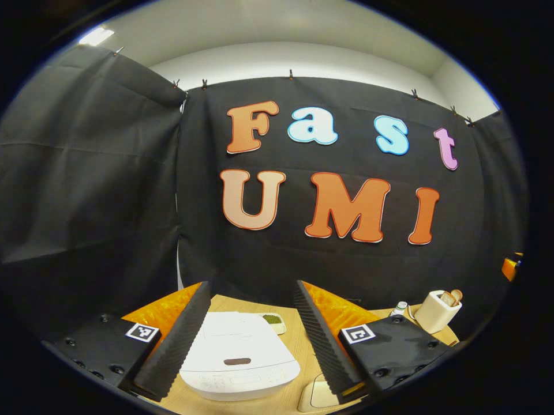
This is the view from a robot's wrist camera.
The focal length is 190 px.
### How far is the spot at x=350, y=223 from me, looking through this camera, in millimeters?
768 mm

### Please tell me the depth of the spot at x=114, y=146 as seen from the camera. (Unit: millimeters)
501 mm

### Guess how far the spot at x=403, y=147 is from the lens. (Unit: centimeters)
71.0 cm

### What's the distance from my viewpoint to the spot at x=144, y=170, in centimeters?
68.8 cm

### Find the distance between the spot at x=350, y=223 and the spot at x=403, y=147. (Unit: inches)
20.4 in

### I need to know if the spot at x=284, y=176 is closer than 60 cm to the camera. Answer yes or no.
no

